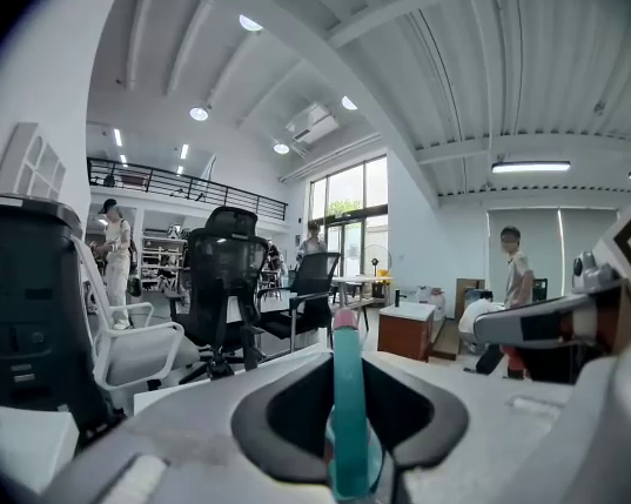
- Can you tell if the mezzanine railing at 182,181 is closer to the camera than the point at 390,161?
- No.
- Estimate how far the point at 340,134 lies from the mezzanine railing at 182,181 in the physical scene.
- 5.1 metres.
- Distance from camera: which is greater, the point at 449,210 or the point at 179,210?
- The point at 179,210.
